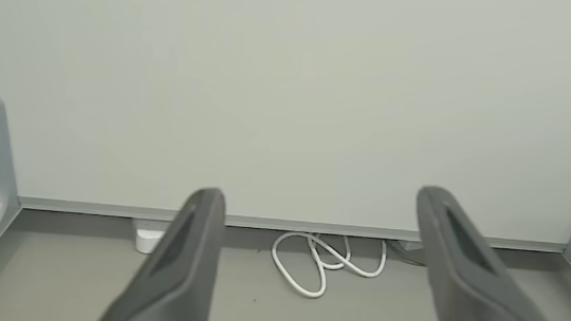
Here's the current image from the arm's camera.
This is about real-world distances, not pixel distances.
[request] Work out how far pixel (440, 44) is from pixel (224, 319). Roughly is fine. Tell me briefly.
[reply] Around 19 in, point to point.
[request] If I drew a straight line from pixel (133, 258) to pixel (318, 44), how long would it be? Roughly is fine. Tell me briefly.
[reply] Roughly 17 in.
[request] Is pixel (135, 152) in excess of 51 in from the lens? (Y/N)
[reply] N
[request] how far is it pixel (368, 64) to pixel (135, 152)
Roughly is fine. Answer in a sentence.
[reply] They're about 14 in apart.
[request] Would you say pixel (299, 135) lies more than 20 in from where the camera is? (Y/N)
[reply] Y
